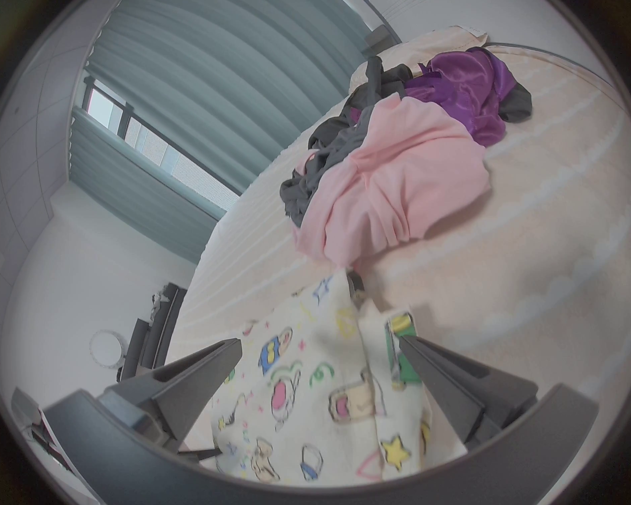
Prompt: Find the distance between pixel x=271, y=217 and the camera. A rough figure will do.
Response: about 46 cm

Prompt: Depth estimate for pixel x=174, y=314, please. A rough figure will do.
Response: about 185 cm

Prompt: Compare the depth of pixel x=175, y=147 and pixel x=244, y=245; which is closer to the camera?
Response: pixel x=244, y=245

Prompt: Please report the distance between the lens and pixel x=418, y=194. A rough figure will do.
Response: about 12 cm

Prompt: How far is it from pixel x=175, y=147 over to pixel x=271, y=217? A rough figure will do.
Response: about 171 cm

